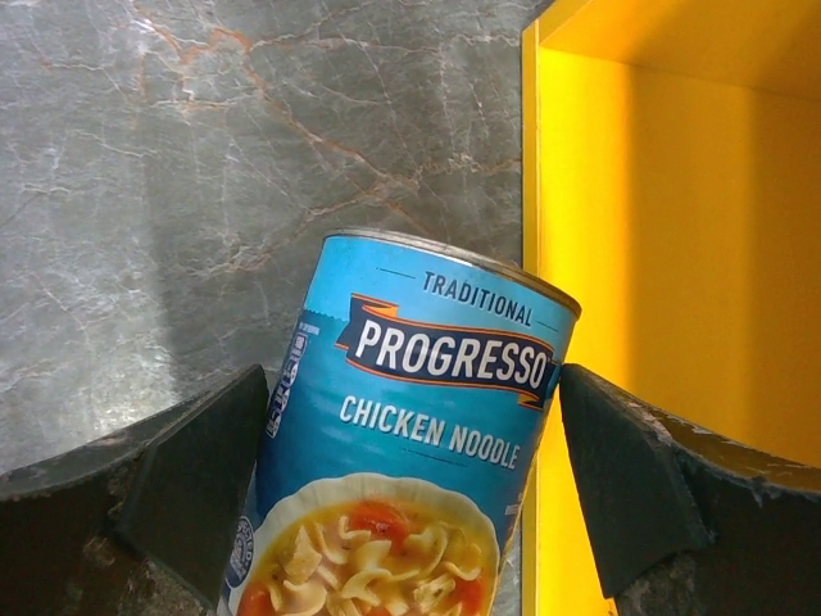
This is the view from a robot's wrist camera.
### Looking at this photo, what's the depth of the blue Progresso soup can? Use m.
0.110 metres

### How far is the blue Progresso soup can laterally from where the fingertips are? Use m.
0.001 metres to the right

